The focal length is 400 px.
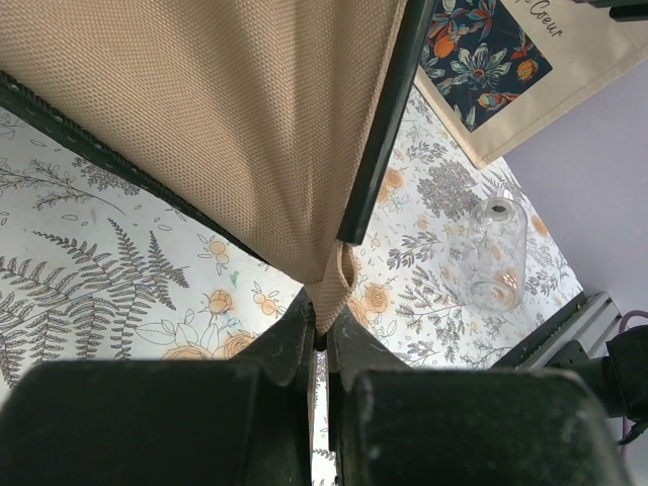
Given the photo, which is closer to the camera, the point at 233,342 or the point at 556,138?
the point at 233,342

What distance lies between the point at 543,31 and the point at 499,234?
276 millimetres

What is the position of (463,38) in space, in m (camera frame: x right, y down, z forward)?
(0.204, -0.308, 0.580)

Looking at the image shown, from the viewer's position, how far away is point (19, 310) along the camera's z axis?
22.0cm

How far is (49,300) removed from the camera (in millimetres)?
230

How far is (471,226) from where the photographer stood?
1.747ft

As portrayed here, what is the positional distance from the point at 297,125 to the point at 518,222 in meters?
0.488

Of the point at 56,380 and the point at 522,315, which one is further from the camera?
the point at 522,315

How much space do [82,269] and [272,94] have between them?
0.211 metres

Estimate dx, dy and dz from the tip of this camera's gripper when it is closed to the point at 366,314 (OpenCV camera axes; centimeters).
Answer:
(3.9, 4.2, 21.1)

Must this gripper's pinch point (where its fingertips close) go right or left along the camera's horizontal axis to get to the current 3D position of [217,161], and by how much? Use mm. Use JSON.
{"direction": "left", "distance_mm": 27}

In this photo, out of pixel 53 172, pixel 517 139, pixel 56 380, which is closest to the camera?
pixel 56 380

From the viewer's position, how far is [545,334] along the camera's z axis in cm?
52.3

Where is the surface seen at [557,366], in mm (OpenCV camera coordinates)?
(284, 146, 478)

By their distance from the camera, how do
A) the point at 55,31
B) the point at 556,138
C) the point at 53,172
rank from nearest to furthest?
the point at 55,31 → the point at 53,172 → the point at 556,138

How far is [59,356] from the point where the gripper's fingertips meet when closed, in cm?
17.0

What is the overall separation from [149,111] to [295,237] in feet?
0.161

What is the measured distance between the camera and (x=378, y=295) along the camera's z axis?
1.245ft

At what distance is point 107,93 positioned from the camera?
0.093 m

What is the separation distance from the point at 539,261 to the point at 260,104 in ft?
2.001

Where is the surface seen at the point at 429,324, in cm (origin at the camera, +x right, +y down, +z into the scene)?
(10.6, 7.9, 40.1)

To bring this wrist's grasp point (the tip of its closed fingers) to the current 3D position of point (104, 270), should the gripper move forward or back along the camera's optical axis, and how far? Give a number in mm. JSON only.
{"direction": "forward", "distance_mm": 105}

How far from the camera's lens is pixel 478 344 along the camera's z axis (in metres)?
0.430

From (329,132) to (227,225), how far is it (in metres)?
0.039

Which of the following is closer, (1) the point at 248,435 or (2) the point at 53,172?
(1) the point at 248,435

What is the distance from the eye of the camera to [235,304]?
295mm

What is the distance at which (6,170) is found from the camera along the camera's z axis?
0.813 ft
